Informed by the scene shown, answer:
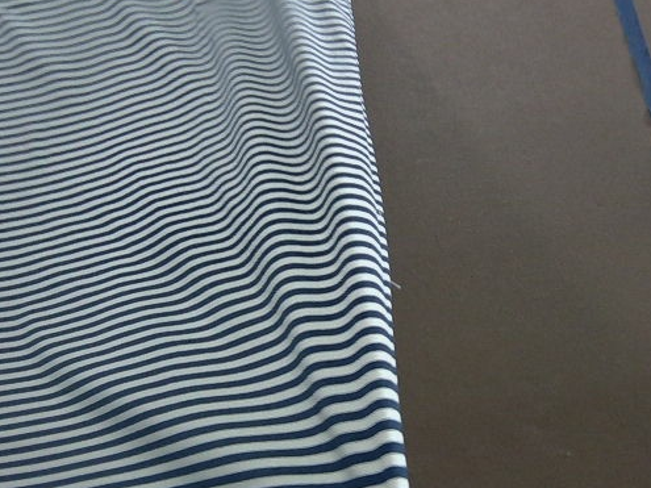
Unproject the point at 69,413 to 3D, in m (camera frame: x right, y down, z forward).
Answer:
(-0.113, 0.075, 0.271)

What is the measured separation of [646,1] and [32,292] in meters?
0.367

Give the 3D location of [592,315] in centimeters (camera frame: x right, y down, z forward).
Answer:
(13.4, 3.6, 29.8)

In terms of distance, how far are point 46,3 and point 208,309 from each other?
0.824ft

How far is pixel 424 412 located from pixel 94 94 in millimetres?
259

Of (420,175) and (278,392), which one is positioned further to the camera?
(420,175)

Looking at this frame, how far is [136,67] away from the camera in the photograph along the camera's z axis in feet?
1.198

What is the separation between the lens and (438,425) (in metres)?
0.295

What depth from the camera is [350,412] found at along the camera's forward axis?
0.736 feet

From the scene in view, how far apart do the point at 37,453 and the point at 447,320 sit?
0.199 metres

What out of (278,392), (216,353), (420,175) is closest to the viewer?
(278,392)

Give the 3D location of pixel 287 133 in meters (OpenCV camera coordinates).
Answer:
(-0.019, -0.055, 0.307)

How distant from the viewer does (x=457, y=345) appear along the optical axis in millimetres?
305

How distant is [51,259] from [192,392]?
0.382 ft

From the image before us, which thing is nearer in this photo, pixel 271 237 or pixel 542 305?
pixel 271 237

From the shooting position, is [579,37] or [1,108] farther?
[1,108]

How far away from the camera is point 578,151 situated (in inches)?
12.70

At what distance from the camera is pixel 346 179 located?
0.896ft

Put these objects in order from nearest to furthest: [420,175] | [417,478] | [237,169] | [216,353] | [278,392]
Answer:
[278,392] < [216,353] < [417,478] < [237,169] < [420,175]

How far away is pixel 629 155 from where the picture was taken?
1.040 feet

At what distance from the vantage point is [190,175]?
1.067 ft

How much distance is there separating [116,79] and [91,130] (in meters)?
0.036

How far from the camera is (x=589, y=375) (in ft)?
0.950
